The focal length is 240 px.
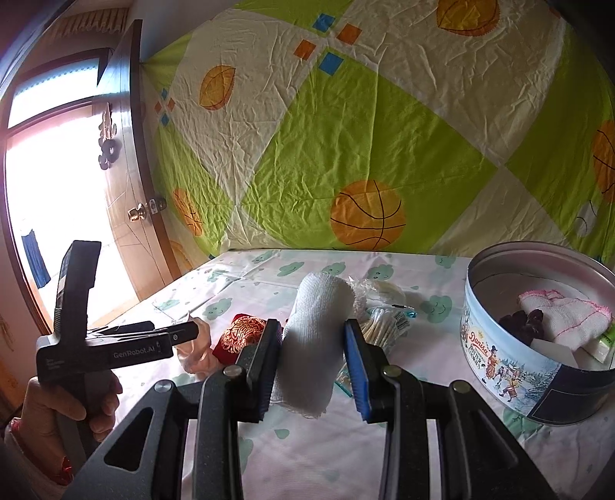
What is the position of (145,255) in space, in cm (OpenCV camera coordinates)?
(-73.5, -4.2, 86.6)

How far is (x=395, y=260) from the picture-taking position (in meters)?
0.42

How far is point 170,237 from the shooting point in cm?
80.4

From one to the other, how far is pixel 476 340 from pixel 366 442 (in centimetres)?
13.3

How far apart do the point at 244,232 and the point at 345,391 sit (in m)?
0.49

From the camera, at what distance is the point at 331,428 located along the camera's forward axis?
16.4 cm

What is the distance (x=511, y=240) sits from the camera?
314mm

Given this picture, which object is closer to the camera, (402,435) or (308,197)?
(402,435)

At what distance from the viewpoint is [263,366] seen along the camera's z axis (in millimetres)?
81

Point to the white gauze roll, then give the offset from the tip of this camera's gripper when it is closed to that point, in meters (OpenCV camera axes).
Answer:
[315, 339], offset (0.002, -0.001, -0.018)

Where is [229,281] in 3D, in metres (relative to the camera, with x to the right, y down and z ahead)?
(-0.170, 0.035, 0.478)

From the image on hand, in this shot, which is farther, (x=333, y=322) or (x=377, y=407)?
(x=333, y=322)

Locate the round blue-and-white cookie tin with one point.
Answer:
(511, 369)

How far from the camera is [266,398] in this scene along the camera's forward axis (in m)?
0.07

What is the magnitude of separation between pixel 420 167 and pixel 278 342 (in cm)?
35.0

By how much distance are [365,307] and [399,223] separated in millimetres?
206

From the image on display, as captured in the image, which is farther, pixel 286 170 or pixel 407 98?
pixel 286 170

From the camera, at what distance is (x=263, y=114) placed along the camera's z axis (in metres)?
0.41

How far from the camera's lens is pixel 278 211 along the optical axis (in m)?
0.51
